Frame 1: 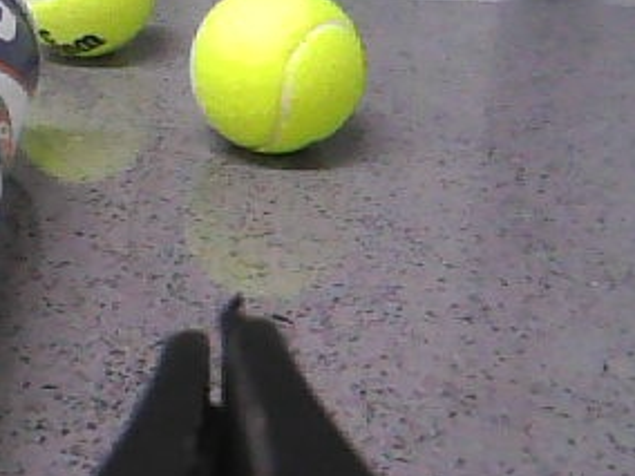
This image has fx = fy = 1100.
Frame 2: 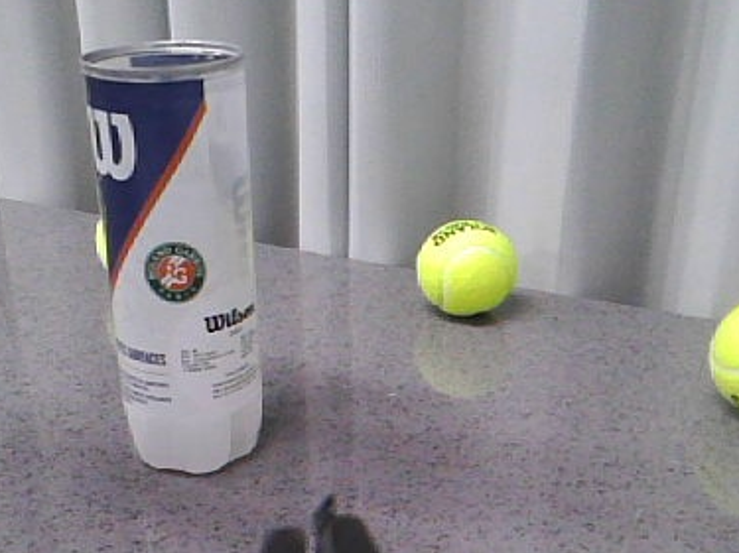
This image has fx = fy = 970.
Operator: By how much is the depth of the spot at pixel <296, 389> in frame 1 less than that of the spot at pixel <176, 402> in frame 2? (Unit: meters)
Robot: 0.372m
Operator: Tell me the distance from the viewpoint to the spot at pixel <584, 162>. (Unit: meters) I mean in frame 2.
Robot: 0.700m
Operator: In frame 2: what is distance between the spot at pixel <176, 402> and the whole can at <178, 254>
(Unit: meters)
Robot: 0.078m
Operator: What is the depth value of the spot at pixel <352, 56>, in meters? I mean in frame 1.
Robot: 0.416m
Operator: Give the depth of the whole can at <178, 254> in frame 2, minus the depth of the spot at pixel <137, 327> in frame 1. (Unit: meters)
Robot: 0.128m
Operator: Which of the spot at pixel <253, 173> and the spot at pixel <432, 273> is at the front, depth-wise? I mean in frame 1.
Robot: the spot at pixel <432, 273>
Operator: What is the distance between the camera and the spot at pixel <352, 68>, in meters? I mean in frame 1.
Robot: 0.417m
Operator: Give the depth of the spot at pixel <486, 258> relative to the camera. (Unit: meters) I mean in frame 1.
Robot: 0.370m
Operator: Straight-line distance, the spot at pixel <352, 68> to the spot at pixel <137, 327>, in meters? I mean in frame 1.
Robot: 0.151m
